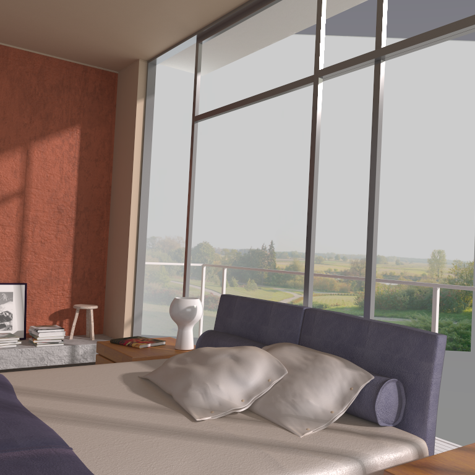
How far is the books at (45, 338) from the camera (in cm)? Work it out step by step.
Endpoints: (30, 335), (64, 336)
Real span ≈ 33.4 cm
Span in the image = √((64 - 30)² + (336 - 335)²) = 34 px
Focal length ≈ 550 px
Depth = focal length · real span / span in the image = 550 · 33.4 / 34 = 540.3 cm
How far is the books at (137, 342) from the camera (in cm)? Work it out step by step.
Endpoints: (110, 342), (165, 342)
Real span ≈ 38.1 cm
Span in the image = 165 - 110 = 55 px
Depth = focal length · real span / span in the image = 550 · 38.1 / 55 = 381.0 cm
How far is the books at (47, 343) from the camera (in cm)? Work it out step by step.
Endpoints: (30, 342), (63, 342)
Real span ≈ 31.5 cm
Span in the image = 63 - 30 = 33 px
Depth = focal length · real span / span in the image = 550 · 31.5 / 33 = 525.0 cm
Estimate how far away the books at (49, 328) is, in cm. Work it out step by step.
Endpoints: (29, 329), (64, 329)
Real span ≈ 33.3 cm
Span in the image = 64 - 29 = 35 px
Depth = focal length · real span / span in the image = 550 · 33.3 / 35 = 523.3 cm
